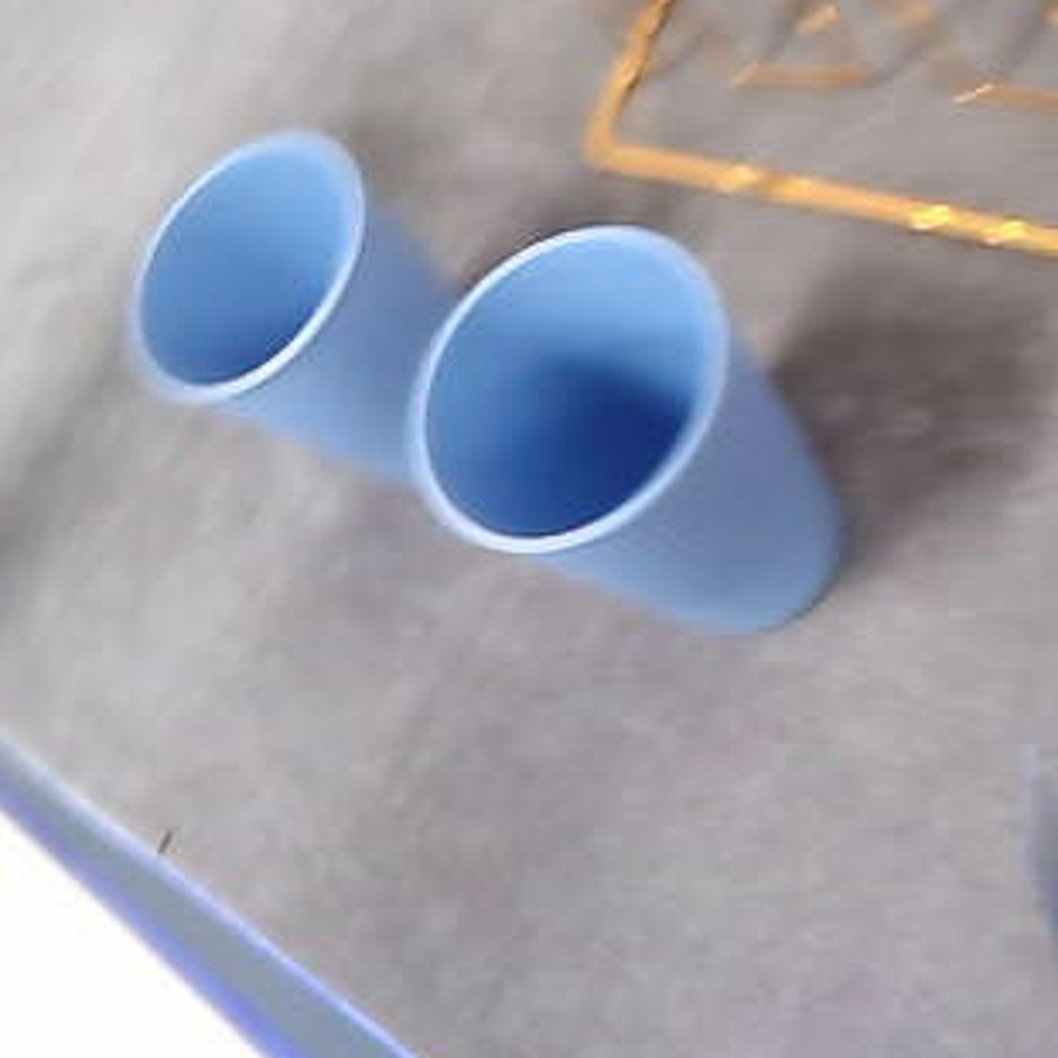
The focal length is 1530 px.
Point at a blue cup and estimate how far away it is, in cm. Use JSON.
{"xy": [226, 329], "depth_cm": 47.7}
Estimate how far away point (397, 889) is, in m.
0.453
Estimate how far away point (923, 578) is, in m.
0.406
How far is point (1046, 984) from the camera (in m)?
0.355
